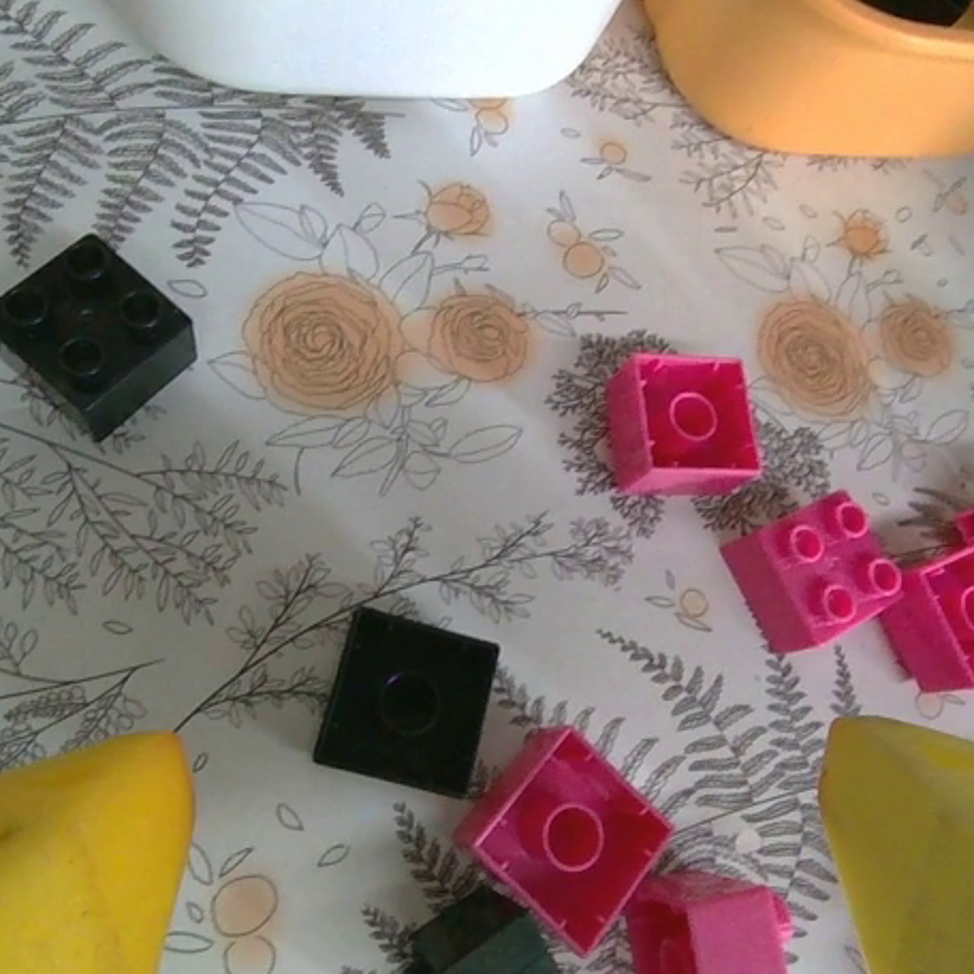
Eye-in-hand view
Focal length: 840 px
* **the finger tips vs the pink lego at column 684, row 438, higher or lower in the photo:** lower
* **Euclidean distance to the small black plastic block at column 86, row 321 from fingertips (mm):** 139
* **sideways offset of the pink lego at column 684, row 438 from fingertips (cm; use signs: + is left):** -5
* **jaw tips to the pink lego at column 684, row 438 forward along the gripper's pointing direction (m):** 0.12
